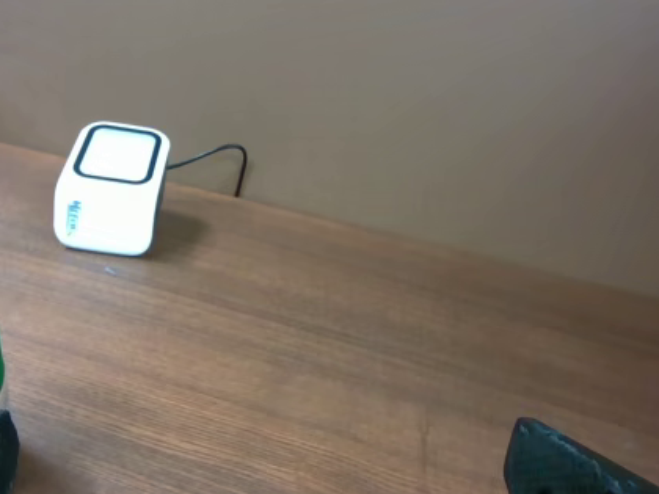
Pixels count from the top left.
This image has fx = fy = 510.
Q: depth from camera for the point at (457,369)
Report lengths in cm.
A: approximately 42.5 centimetres
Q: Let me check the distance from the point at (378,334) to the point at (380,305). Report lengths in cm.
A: approximately 4.7 centimetres
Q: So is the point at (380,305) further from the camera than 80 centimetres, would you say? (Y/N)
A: N
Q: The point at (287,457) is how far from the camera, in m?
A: approximately 0.302 metres
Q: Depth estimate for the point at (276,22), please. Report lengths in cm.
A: approximately 53.6 centimetres
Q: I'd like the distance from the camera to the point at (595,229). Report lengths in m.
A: approximately 0.613 metres
